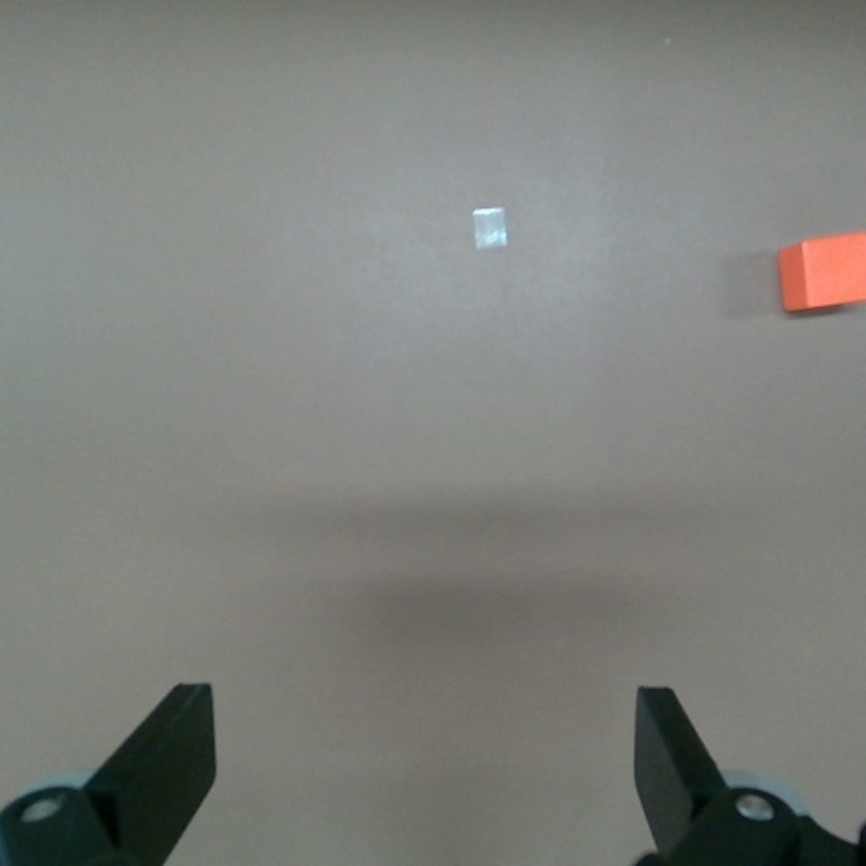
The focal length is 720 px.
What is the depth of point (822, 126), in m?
0.550
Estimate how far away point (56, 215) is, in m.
0.581
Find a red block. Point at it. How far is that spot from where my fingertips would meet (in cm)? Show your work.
Where the fingertips would meet: pixel (427, 701), depth ≈ 16.4 cm
Red block: pixel (826, 270), depth ≈ 52.4 cm
Forward = object depth - fingertip depth = 52.4 - 16.4 = 36.0 cm
Right of the fingertips ≈ 27.1 cm
Down from the fingertips ≈ -18.1 cm
Distance = √(forward² + right² + down²) = √(36.0² + 27.1² + (-18.1)²) = 48.6 cm
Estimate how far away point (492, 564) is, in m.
0.598
